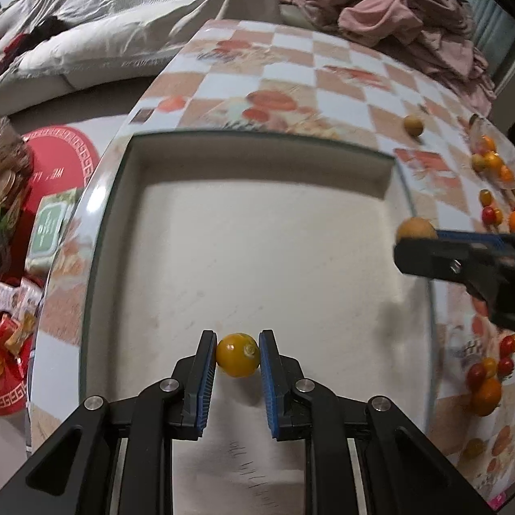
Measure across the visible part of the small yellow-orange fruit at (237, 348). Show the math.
Real size ~ 2.1 cm
Endpoints: (236, 332), (239, 377)
Apparent size = sqrt((239 - 236)**2 + (377 - 332)**2) = 45 px
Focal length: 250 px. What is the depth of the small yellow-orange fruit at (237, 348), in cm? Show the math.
Depth = focal length * real size / apparent size = 250 * 2.1 / 45 = 11.7 cm
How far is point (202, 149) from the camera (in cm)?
16.8
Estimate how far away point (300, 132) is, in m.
0.198
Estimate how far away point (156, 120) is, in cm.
20.1
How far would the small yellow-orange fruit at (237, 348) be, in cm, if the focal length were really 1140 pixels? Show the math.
Depth = focal length * real size / apparent size = 1140 * 2.1 / 45 = 53.2 cm
